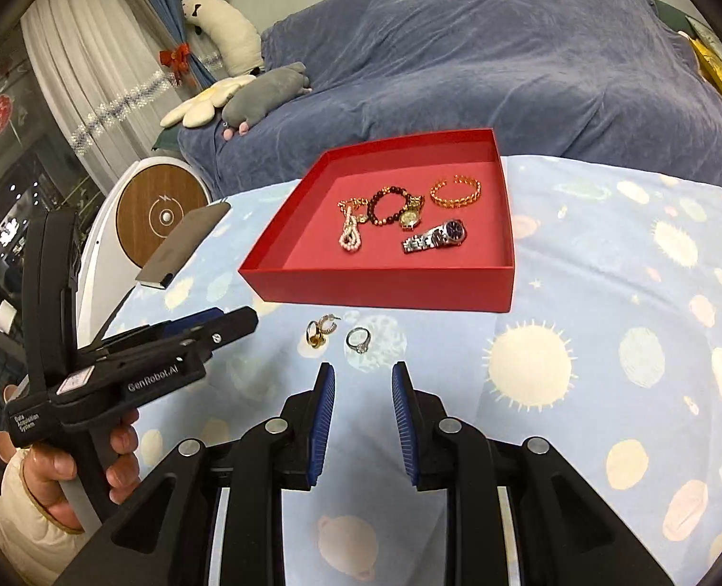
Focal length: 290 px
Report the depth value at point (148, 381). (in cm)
10 cm.

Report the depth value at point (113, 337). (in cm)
16 cm.

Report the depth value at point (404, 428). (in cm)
9 cm.

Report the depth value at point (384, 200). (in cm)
35 cm.

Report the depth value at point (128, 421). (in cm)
11 cm.

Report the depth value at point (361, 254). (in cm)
30 cm.

